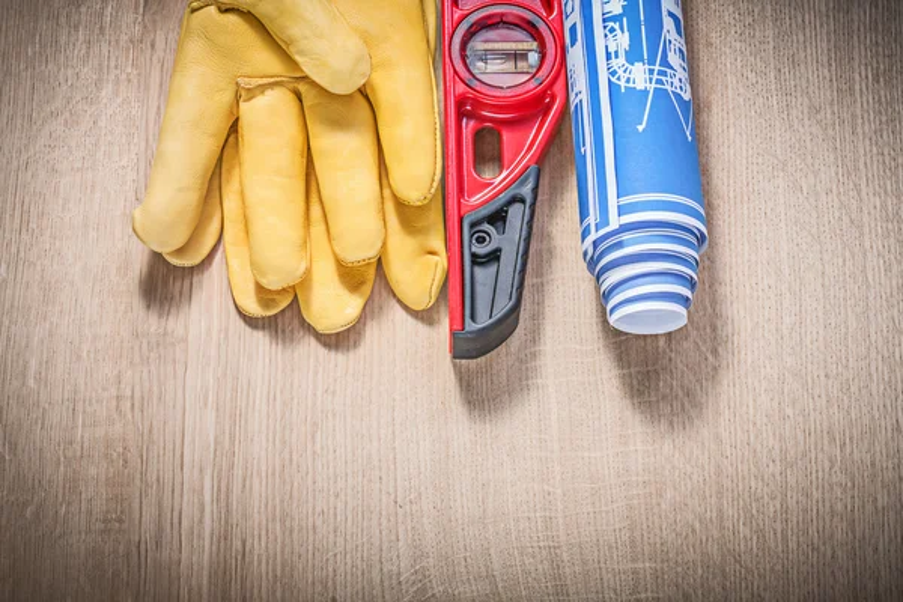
- range the glove finger at x=184, y=146 to the black rubber grip at x=495, y=268: 5.7 in
- range point x=826, y=401 to point x=769, y=274: 2.4 in
- range point x=781, y=336 to point x=729, y=410: 1.6 in
- depth at the glove finger at x=184, y=146: 19.5 in
- the black rubber grip at x=495, y=268 camera range: 19.5 in
- depth reading for point x=729, y=410: 20.2 in
